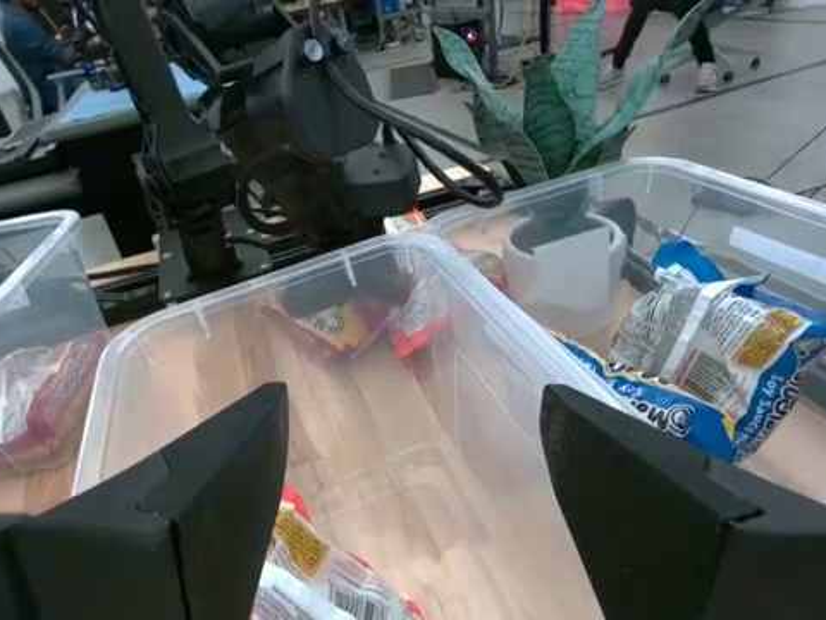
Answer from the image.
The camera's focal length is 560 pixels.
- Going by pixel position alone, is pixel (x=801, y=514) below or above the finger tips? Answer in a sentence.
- In the picture, pixel (x=801, y=514) is below the finger tips.
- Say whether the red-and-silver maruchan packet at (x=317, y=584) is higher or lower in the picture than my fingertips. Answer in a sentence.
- The red-and-silver maruchan packet at (x=317, y=584) is lower in the picture.
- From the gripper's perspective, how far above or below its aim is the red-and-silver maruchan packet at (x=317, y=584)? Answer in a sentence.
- From the hand camera's perspective, the red-and-silver maruchan packet at (x=317, y=584) is offset from the gripper centerline by 11.7 cm down.
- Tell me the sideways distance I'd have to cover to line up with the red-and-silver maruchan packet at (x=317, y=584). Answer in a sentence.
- The side offset from the fingertips to the red-and-silver maruchan packet at (x=317, y=584) works out to 3.0 cm left.
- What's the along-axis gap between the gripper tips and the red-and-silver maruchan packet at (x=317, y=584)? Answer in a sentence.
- The red-and-silver maruchan packet at (x=317, y=584) lies ahead of the gripper tips, along the gripper axis, by 6.7 cm.
